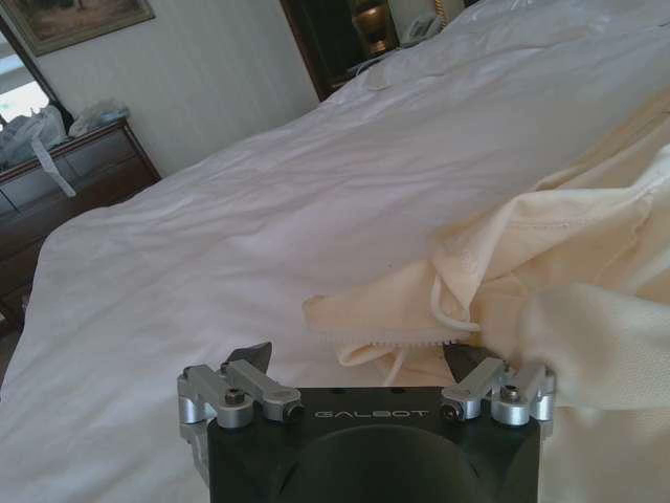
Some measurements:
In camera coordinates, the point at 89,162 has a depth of 2.43 meters.
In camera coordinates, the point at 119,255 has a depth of 0.71 meters.
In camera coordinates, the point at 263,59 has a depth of 3.35 meters.
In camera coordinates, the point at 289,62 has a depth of 3.47 meters.
